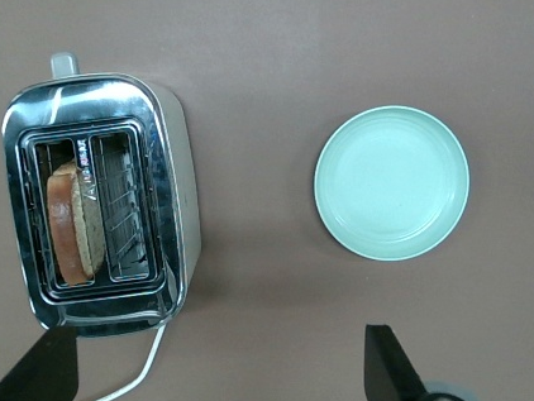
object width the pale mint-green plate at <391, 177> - 7.7 inches.
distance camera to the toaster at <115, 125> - 17.6 inches.
